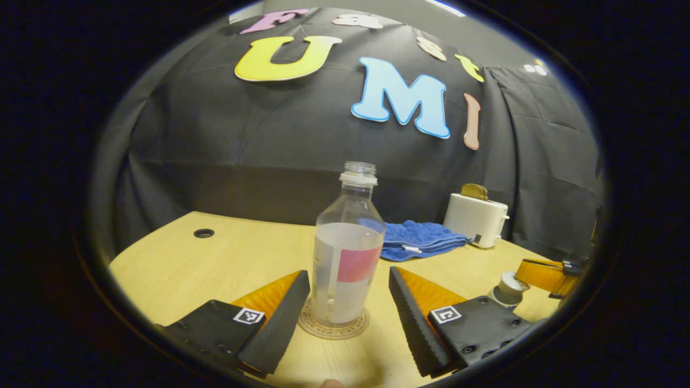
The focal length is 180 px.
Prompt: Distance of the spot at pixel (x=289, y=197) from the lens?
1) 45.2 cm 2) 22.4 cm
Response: 1) 45.2 cm

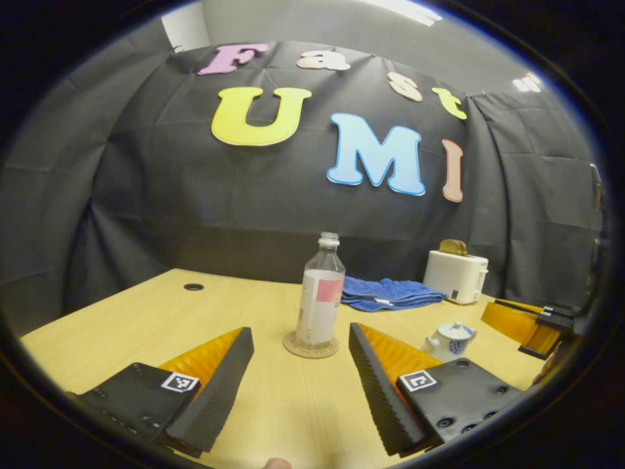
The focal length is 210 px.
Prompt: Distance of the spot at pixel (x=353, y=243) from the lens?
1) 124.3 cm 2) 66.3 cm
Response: 2) 66.3 cm

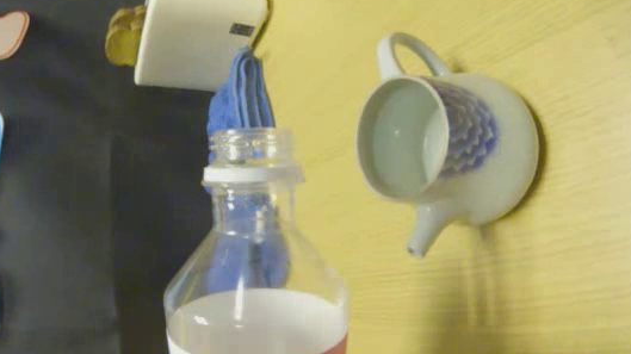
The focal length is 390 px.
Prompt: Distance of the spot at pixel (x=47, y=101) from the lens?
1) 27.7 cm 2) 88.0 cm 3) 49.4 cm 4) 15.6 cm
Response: 3) 49.4 cm

